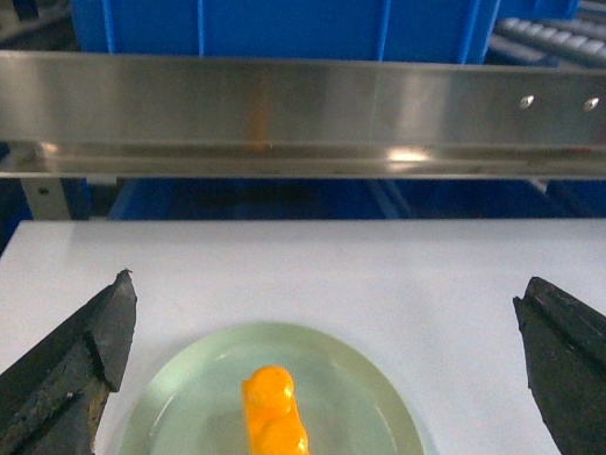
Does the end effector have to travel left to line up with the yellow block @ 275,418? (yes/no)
Yes.
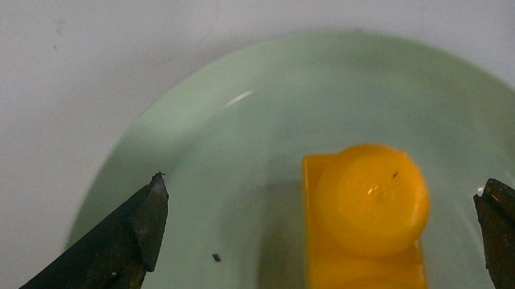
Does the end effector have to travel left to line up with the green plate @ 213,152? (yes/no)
Yes.
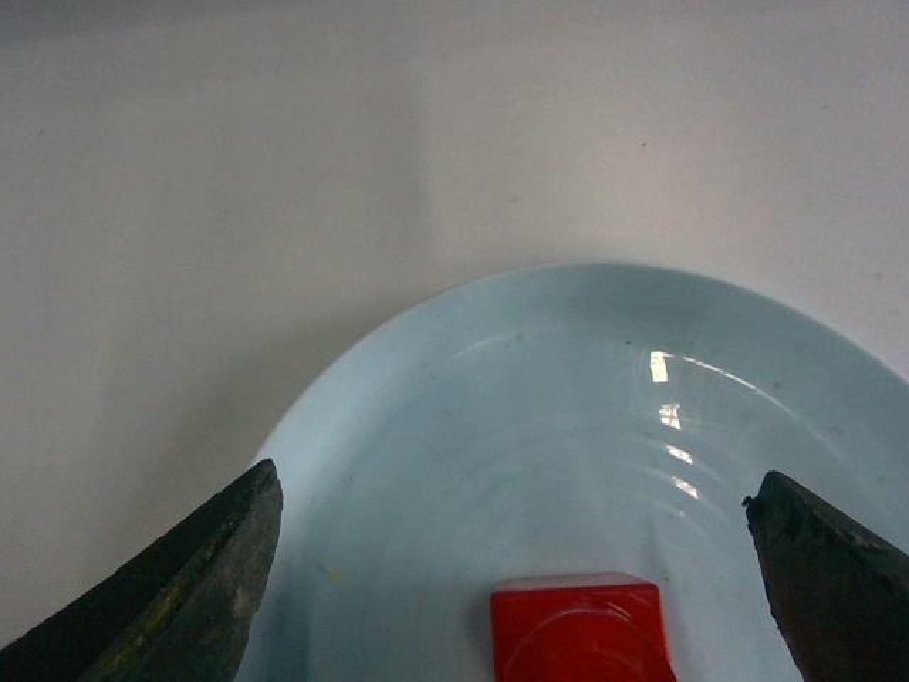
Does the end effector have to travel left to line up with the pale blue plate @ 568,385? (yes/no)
No.
